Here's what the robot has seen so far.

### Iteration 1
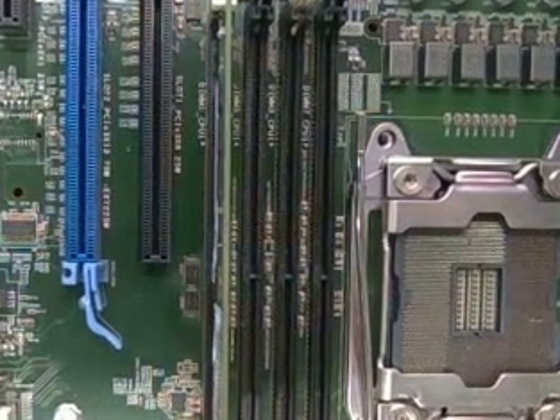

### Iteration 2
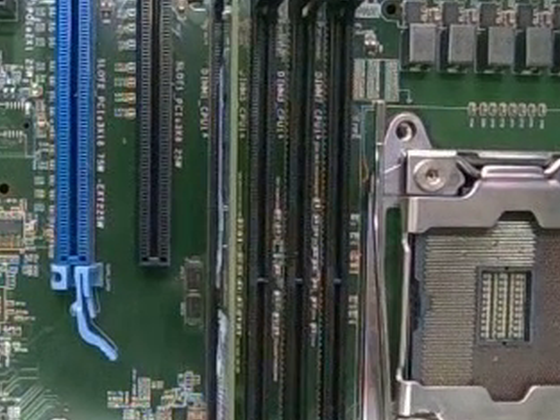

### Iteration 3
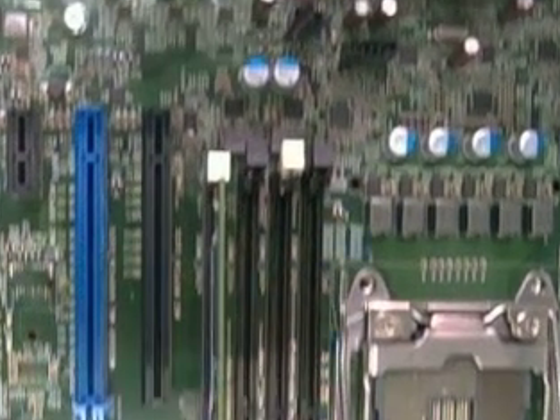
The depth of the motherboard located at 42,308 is 21.7 cm.
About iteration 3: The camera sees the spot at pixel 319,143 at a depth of 21.4 cm.
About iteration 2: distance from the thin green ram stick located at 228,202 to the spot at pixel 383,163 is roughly 4.7 cm
